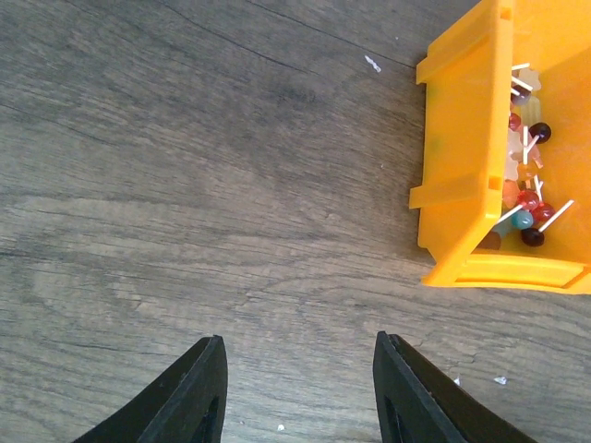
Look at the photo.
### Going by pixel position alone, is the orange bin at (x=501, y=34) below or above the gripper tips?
above

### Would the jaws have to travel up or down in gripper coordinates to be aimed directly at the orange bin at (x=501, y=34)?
up

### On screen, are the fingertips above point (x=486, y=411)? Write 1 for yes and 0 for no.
1

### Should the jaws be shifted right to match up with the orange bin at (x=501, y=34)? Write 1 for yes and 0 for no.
1

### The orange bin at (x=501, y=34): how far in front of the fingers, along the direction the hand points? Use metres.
0.13 metres

